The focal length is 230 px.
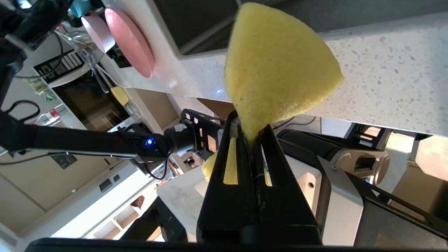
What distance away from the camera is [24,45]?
0.567 meters

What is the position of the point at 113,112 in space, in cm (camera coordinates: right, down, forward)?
(-73.8, -8.7, 148.1)

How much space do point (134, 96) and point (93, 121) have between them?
34.1cm

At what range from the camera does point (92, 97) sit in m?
1.383

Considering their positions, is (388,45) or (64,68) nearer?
(388,45)

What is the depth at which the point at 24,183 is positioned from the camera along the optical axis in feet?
9.678

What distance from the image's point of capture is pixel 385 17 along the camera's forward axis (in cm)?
19.9

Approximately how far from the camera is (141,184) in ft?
11.573

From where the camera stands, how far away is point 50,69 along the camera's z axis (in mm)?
1200

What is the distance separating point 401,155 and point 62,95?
1899 millimetres

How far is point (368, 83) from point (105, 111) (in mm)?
1529

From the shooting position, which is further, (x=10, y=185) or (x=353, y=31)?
(x=10, y=185)

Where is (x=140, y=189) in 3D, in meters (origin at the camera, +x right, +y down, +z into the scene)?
(-1.321, 0.985, 3.524)

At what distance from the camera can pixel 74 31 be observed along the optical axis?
1.012m

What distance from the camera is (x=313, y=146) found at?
1.728 feet

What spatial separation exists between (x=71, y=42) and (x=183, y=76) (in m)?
0.863

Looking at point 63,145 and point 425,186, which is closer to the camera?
point 63,145
